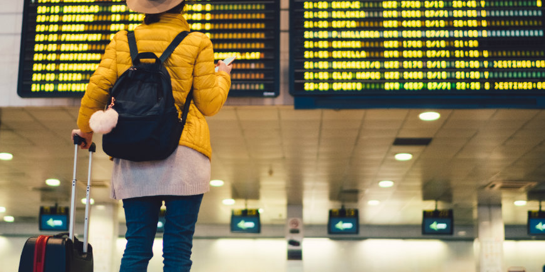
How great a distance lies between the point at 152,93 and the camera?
2.88 meters

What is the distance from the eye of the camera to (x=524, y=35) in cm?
657

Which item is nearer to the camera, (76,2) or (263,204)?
(76,2)

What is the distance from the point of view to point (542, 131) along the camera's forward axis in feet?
27.5

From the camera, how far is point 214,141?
30.7 feet

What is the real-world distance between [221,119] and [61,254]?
5221mm

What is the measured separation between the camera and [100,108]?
306 cm

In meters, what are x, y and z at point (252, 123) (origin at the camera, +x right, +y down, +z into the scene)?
(-0.23, -0.14, 8.23)

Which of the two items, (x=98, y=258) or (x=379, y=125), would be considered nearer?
(x=379, y=125)

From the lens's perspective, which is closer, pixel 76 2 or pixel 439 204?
pixel 76 2

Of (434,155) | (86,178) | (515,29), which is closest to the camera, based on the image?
(515,29)

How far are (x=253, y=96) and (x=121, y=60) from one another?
11.7 ft

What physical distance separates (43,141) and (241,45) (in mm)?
3797

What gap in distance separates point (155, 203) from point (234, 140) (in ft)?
20.6

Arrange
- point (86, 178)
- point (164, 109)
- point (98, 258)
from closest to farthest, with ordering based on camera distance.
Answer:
point (164, 109) < point (86, 178) < point (98, 258)

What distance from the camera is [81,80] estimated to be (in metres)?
6.71

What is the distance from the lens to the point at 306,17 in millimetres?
6621

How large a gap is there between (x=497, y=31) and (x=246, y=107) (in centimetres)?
254

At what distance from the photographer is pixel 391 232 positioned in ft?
64.6

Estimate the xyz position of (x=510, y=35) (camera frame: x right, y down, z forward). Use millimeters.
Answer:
(2181, -923, 6560)

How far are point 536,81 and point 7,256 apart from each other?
1722cm

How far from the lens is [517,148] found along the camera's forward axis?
9.42 metres

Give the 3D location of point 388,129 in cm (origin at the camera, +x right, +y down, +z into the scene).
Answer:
(136, -8, 845)
